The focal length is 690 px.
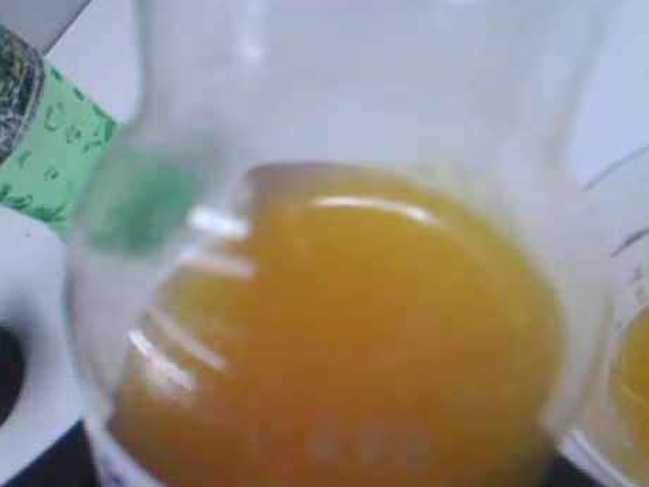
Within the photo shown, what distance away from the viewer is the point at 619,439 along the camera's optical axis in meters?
0.20

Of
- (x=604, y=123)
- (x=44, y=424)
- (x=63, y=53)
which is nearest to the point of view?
(x=604, y=123)

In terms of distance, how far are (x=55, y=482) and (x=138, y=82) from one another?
0.31 m

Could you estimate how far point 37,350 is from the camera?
325mm

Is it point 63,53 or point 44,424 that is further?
point 63,53

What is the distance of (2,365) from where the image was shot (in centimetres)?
31.2

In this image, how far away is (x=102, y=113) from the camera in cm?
27.6

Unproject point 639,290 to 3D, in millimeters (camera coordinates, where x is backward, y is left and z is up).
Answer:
(-216, -94, -14)

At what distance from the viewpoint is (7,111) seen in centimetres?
22.7

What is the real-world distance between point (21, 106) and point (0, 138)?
0.042 ft

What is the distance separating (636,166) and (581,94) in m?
0.04

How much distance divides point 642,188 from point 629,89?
0.04 metres

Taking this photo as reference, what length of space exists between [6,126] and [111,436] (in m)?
0.17

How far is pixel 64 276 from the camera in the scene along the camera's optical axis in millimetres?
335

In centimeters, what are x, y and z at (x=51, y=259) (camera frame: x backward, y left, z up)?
(-34.4, 13.7, -0.8)

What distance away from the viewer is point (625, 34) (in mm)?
255

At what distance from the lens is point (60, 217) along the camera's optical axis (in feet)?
0.90

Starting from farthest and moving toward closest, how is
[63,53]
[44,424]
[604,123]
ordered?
[63,53], [44,424], [604,123]

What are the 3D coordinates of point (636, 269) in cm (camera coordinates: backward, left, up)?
(-21.8, -9.4, -0.8)

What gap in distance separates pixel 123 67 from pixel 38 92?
148mm

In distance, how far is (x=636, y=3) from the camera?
258 mm

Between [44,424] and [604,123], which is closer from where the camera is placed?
[604,123]

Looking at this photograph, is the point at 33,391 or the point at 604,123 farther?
the point at 33,391
